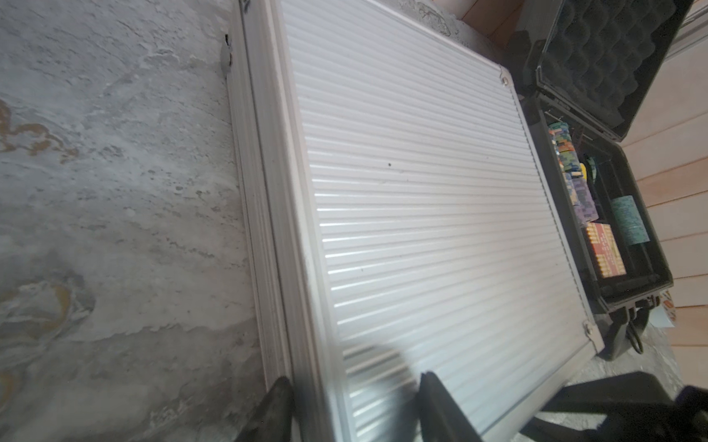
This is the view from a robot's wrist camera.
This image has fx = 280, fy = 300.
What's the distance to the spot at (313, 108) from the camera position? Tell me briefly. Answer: It's 105 mm away.
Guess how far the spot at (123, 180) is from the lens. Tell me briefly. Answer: Approximately 120 mm.
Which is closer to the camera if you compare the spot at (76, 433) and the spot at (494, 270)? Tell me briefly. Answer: The spot at (76, 433) is nearer the lens.
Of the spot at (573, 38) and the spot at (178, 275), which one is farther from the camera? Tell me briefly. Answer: The spot at (573, 38), I'd say.
